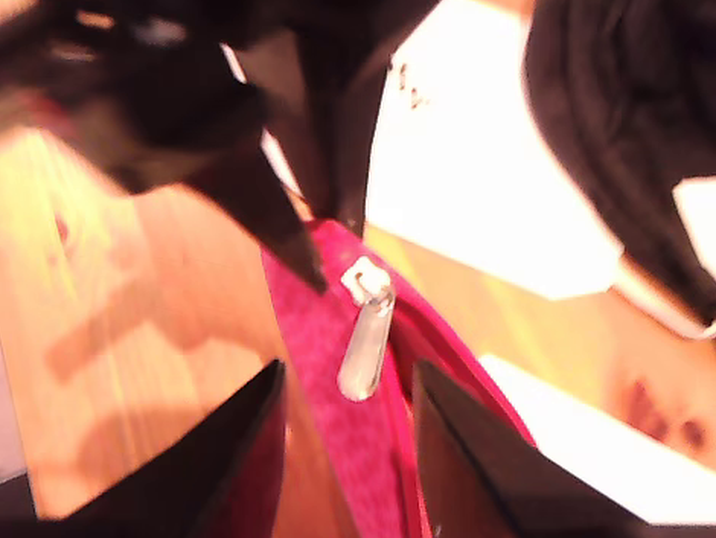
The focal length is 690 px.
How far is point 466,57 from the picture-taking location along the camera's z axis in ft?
1.608

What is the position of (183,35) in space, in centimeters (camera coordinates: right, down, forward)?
(-2.9, -3.9, 11.2)

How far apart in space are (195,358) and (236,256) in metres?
0.065

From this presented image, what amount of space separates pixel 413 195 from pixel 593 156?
118 mm

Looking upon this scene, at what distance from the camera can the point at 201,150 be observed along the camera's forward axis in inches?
4.89

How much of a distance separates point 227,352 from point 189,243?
71 millimetres

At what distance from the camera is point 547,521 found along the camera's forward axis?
0.258 feet

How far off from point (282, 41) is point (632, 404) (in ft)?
1.025

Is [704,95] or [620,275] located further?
[704,95]

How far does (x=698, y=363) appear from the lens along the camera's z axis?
0.405 metres

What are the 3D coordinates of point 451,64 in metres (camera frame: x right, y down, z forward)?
(0.066, -0.145, 0.485)

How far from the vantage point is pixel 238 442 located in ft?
0.318

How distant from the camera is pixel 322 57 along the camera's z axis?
153 millimetres

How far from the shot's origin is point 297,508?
346mm

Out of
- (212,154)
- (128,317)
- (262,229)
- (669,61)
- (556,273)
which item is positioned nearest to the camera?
(212,154)

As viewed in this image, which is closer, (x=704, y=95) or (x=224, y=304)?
(x=224, y=304)

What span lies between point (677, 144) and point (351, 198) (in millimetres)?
366

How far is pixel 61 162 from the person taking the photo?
0.414 meters

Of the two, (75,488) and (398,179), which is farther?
(398,179)

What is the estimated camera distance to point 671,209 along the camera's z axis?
43.0cm

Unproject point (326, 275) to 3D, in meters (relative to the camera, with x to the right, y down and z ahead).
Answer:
(-0.009, 0.002, 0.193)

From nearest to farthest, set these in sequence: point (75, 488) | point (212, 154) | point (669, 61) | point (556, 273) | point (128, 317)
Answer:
point (212, 154) < point (75, 488) < point (128, 317) < point (556, 273) < point (669, 61)

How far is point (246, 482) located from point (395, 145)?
1.212 feet
